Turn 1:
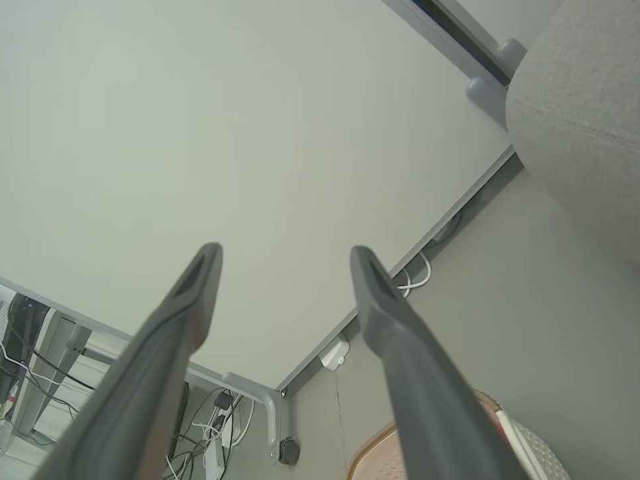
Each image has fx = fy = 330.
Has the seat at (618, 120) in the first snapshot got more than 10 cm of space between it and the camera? yes
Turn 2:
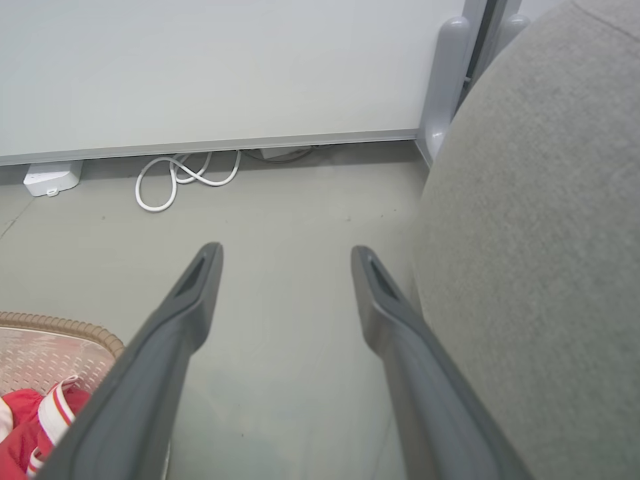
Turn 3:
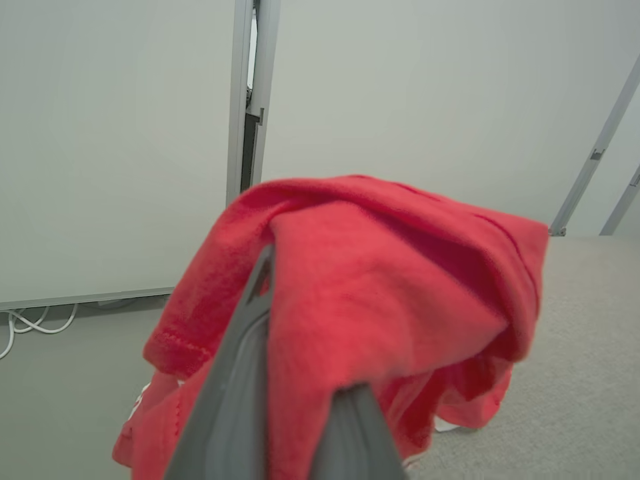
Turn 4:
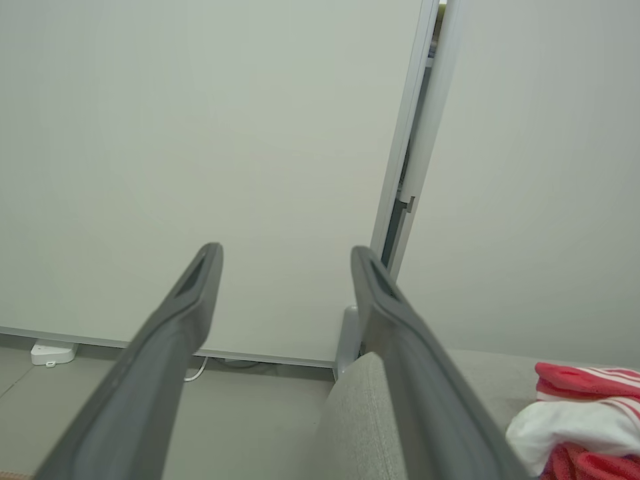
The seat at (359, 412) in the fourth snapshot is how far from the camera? 37 cm
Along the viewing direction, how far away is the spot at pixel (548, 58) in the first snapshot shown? 32 cm
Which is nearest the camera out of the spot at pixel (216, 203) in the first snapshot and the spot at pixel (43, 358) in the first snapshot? the spot at pixel (216, 203) in the first snapshot
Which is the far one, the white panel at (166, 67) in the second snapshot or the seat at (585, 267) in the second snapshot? the white panel
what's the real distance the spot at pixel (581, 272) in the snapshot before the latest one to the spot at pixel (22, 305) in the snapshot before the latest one 102 cm
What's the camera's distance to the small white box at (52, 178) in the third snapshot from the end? 58 cm
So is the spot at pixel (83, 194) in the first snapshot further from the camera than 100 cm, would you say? no
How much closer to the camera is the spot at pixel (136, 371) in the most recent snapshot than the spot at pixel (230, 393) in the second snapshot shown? 30 cm
